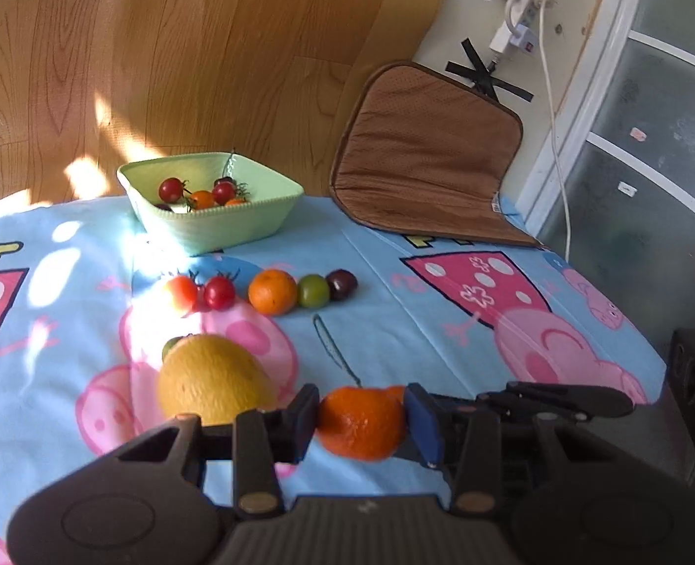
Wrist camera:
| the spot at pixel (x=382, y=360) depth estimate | 28.0 centimeters. |
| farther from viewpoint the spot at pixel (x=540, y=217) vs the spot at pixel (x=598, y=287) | The spot at pixel (x=540, y=217). |
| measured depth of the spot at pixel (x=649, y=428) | 12.7 centimeters. |
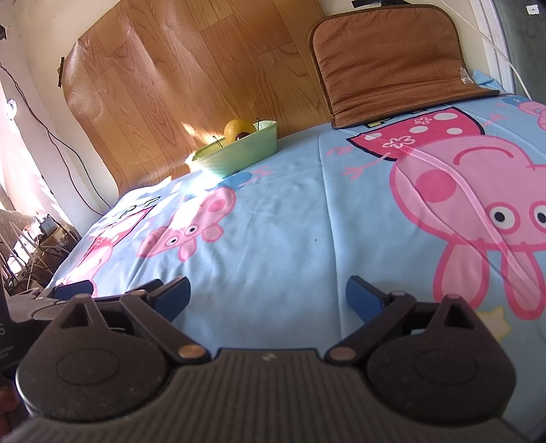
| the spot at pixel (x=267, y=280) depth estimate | 19.5 centimeters. |
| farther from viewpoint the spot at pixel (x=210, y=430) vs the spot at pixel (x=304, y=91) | The spot at pixel (x=304, y=91). |
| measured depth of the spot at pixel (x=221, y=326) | 17.4 centimeters. |
